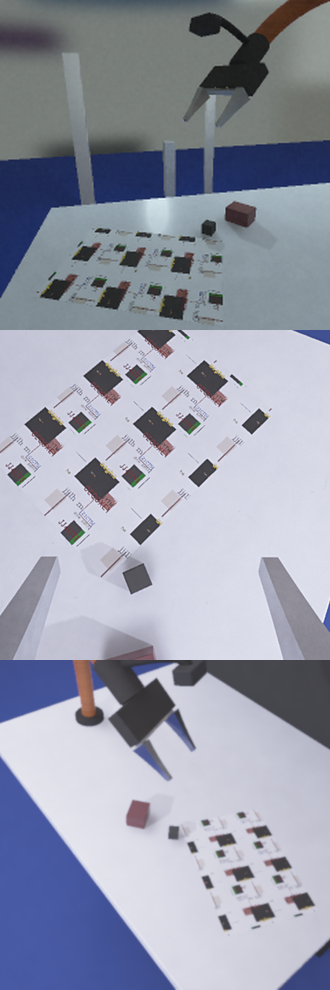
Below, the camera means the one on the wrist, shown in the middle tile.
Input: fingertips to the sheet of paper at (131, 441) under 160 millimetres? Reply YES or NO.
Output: NO
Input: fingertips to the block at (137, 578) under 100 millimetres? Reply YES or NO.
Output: NO
